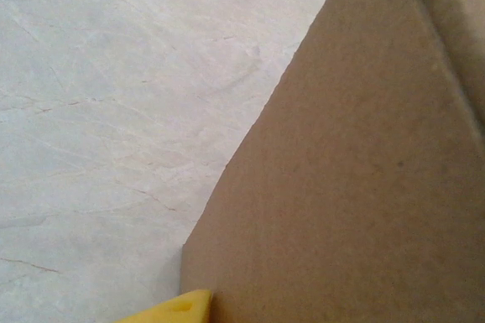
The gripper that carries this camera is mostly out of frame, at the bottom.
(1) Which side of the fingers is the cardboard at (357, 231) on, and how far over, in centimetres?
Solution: 1.5 centimetres right or so.
